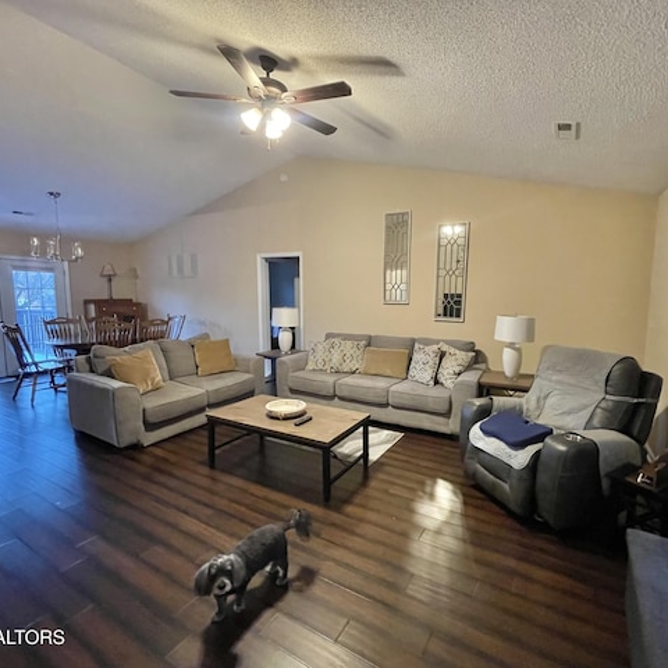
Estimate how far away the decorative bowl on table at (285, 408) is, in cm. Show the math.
Edges: (265, 409), (307, 409)
Physical size: about 32.2 cm
Apparent size = 307 - 265 = 42 px
Focal length: about 370 px
Depth = focal length * physical size / apparent size = 370 * 32.2 / 42 = 283.7 cm
